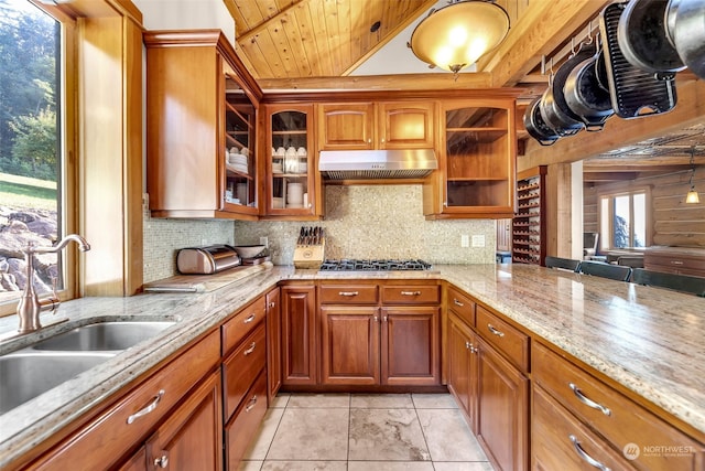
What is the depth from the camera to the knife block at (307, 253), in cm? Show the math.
Opposite edges: (293, 253), (324, 253)
Physical size across the view ≈ 26.8 cm
Size in the image = 324 − 293 = 31 px
Focal length ≈ 300 px
Depth = focal length × physical size ÷ size in the image = 300 × 26.8 ÷ 31 = 259.4 cm
